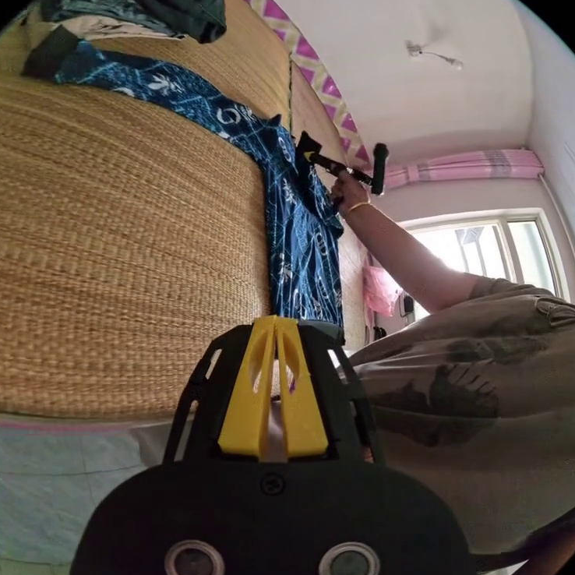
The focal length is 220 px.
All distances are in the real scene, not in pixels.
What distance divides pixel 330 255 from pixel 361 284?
2.092 feet

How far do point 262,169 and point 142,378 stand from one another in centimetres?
54.6

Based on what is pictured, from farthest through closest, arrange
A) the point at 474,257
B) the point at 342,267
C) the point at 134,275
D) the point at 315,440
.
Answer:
the point at 474,257 → the point at 342,267 → the point at 134,275 → the point at 315,440

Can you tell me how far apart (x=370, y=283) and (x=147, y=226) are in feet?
5.046

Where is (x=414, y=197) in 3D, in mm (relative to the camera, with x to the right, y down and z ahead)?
(1411, -1041, 2164)

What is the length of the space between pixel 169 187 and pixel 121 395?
0.305 m

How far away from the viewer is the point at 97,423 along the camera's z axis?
0.154 m

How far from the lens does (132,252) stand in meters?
0.245

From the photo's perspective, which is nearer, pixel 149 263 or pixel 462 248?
pixel 149 263

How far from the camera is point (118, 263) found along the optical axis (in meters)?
0.226

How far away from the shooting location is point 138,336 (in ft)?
0.761

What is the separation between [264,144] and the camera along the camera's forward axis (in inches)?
21.88

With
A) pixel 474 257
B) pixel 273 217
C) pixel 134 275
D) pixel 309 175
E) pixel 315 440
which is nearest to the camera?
pixel 315 440

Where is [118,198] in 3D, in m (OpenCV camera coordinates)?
(-0.222, -0.127, 0.232)

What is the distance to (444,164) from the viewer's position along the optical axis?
186.2cm

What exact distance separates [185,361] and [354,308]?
1136 mm

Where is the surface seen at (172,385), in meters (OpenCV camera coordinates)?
(-0.156, 0.129, 0.253)

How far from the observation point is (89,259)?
195 mm

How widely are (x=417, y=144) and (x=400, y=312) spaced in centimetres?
191.8

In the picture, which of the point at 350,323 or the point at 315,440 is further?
the point at 350,323

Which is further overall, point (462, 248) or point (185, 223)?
point (462, 248)

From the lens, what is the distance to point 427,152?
2056 millimetres

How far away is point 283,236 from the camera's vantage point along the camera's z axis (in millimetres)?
566
